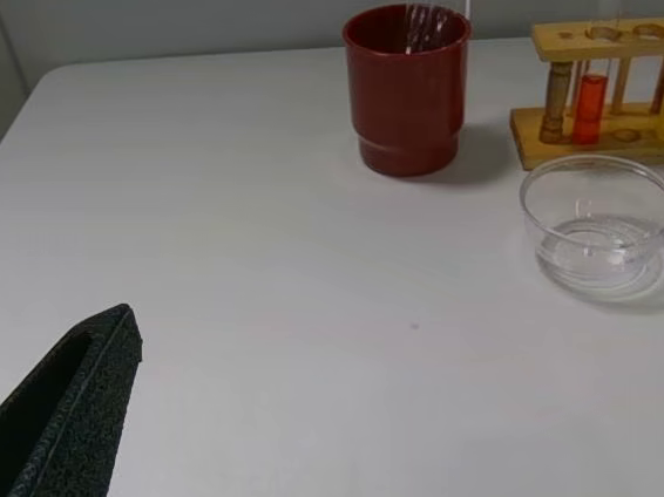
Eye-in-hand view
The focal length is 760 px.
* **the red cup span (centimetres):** 11.3
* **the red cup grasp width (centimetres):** 7.4
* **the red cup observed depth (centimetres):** 46.9
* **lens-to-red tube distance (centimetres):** 49.4
